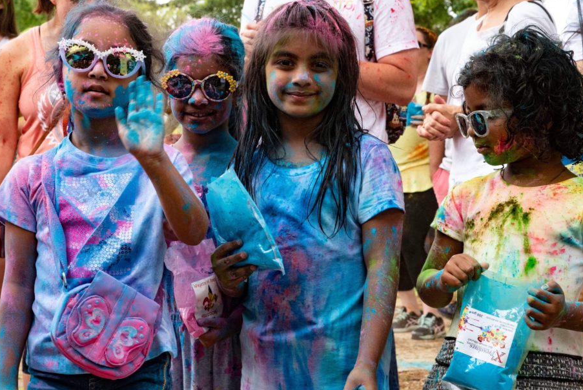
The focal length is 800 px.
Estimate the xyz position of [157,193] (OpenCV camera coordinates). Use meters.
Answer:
(-0.40, -0.01, 2.40)

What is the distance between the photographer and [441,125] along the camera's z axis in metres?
3.60

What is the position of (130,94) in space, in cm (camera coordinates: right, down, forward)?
(-48, -30, 237)

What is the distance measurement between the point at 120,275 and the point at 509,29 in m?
2.03

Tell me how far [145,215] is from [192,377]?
825mm

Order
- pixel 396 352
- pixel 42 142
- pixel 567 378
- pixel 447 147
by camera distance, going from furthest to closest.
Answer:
pixel 396 352 > pixel 447 147 > pixel 42 142 > pixel 567 378

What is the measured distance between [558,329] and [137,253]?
53.7 inches

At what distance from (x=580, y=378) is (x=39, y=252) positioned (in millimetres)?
1792

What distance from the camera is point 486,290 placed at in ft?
8.08

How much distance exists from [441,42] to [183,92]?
2.02 meters

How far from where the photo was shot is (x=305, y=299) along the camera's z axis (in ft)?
8.54

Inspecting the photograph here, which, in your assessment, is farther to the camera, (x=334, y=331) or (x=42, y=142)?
(x=42, y=142)

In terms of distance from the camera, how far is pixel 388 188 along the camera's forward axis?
2598 mm

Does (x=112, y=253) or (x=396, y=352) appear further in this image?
(x=396, y=352)

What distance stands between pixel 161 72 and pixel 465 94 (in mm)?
1264

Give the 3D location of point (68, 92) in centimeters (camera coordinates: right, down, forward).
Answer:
(-76, -35, 274)

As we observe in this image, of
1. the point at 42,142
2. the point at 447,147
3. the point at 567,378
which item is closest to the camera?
the point at 567,378

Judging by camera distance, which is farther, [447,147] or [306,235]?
[447,147]

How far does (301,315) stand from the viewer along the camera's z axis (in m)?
2.60

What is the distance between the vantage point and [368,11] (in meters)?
3.45

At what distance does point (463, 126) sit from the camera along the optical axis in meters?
2.71

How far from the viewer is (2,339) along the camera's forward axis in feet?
8.56

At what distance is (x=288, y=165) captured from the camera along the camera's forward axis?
2731 mm
